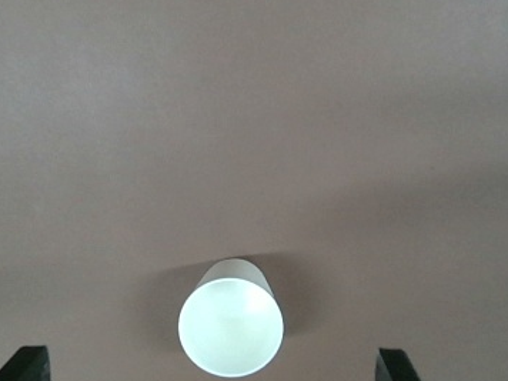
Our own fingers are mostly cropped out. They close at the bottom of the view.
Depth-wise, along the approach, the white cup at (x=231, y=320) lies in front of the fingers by 9 inches.
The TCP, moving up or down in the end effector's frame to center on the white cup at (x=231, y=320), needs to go 3 inches down.
